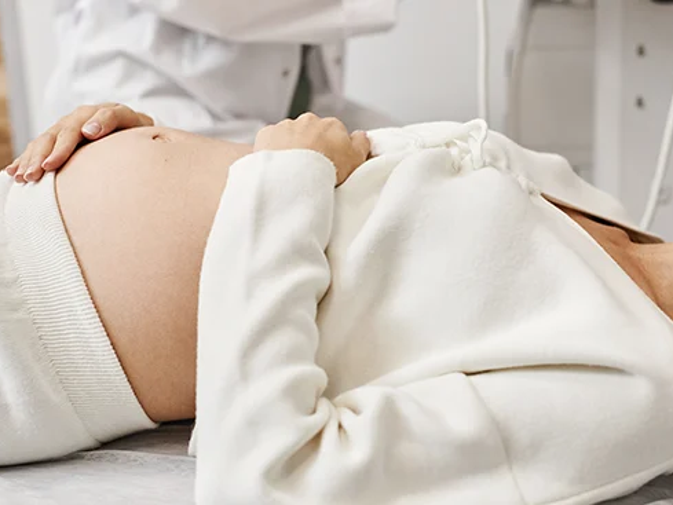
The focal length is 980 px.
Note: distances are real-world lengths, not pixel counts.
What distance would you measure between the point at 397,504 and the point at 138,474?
24 centimetres

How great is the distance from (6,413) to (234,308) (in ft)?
0.71

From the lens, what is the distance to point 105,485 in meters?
0.76

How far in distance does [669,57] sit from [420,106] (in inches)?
27.1

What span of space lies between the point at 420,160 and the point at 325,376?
0.67 ft

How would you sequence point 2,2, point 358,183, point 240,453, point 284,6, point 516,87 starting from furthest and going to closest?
point 2,2 → point 516,87 → point 284,6 → point 358,183 → point 240,453

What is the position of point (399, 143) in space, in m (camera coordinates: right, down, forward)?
(0.06, -0.09, 0.85)

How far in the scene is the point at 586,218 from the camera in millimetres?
950

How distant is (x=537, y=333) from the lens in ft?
2.35

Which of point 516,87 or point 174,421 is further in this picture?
point 516,87

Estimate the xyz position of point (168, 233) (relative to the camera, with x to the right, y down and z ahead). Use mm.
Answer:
(-134, -15, 781)

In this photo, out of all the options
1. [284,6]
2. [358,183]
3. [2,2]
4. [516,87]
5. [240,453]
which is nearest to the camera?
[240,453]

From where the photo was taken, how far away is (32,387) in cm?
75

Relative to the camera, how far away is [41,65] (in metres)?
2.23

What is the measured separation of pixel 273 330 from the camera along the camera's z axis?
683mm

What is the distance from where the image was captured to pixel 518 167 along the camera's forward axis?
89cm

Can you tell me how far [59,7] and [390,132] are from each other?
899mm

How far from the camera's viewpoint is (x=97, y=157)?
0.86m

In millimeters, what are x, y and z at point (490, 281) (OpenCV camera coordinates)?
(117, 22, 744)

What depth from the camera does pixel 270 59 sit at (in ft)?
4.90

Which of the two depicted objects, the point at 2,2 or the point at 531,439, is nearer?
the point at 531,439

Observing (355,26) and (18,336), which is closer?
(18,336)

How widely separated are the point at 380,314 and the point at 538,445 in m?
0.16
